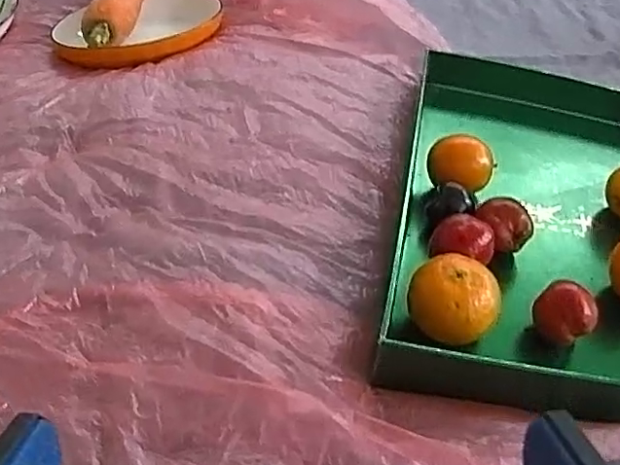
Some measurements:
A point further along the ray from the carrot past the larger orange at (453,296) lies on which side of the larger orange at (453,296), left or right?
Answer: Right
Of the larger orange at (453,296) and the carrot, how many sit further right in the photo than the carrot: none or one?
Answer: One
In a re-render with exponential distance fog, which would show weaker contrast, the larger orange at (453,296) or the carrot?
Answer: The carrot
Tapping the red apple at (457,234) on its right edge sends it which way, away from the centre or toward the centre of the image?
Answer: Toward the centre
